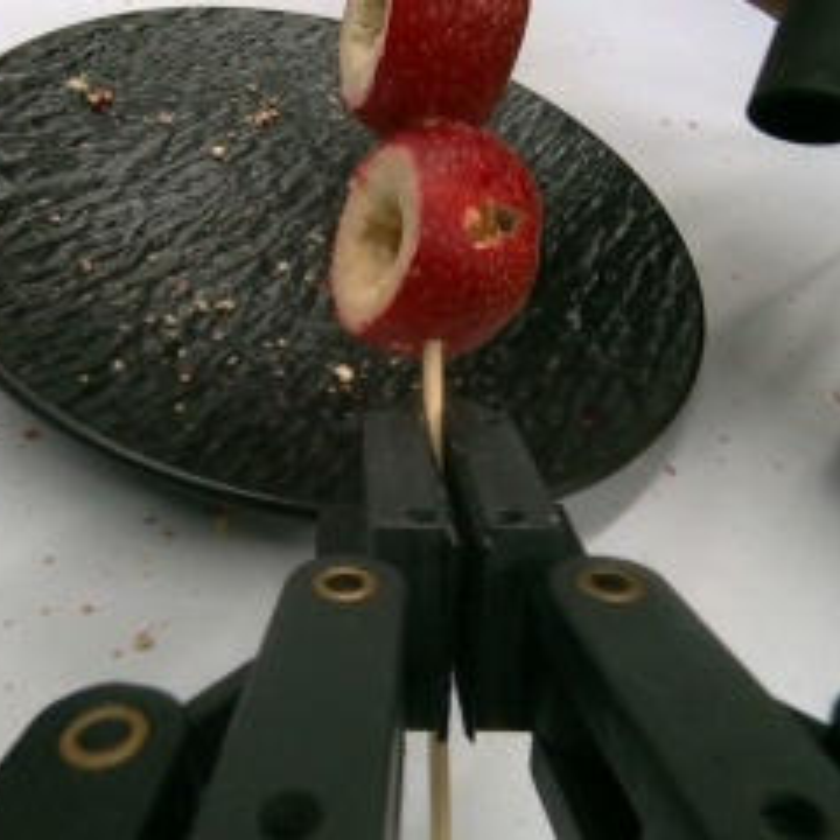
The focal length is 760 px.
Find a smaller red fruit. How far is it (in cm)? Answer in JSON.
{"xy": [442, 215], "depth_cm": 8.8}
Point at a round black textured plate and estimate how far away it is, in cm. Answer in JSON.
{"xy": [120, 225], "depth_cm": 19.5}
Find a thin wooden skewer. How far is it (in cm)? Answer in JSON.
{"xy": [432, 365], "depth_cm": 9.9}
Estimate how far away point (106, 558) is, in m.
0.149
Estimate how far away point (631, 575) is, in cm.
7.2
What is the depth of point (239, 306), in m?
0.187
